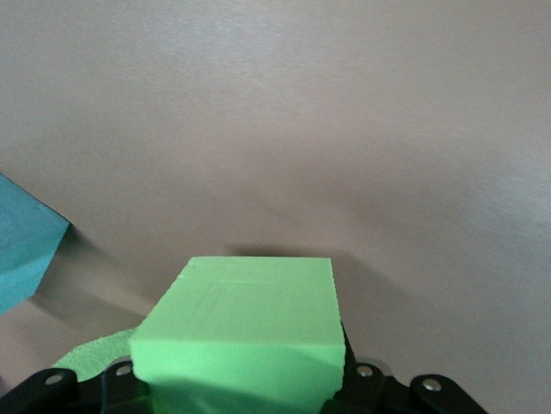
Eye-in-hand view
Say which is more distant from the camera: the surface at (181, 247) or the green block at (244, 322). the surface at (181, 247)
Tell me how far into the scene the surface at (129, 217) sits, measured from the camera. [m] 0.19 m
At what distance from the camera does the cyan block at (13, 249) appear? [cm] 16 cm
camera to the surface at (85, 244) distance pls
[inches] 8 in
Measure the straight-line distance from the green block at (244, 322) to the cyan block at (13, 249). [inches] 5 in
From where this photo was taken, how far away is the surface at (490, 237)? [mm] 170 mm
